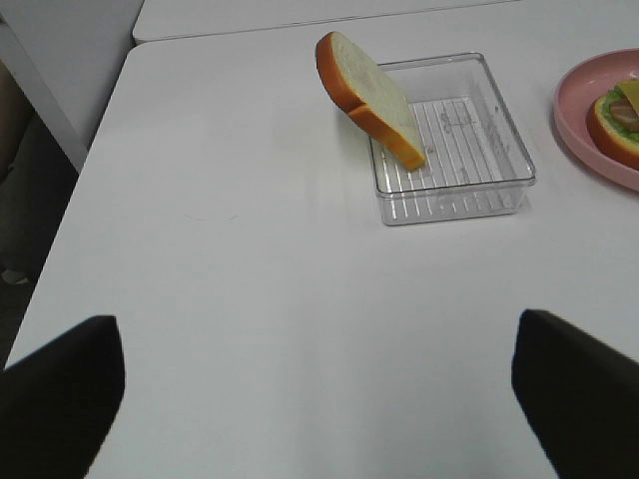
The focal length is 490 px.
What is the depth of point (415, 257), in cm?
42.3
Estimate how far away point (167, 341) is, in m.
0.40
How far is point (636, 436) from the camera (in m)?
0.08
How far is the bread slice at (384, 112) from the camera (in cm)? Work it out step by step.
Physical size ≈ 14.5 cm
Edge pixels: (316, 44), (424, 152)
Size in pixels = √((424 - 316)² + (152 - 44)²) = 153 px
Depth = focal length × physical size / size in pixels = 490 × 14.5 / 153 = 46.4 cm
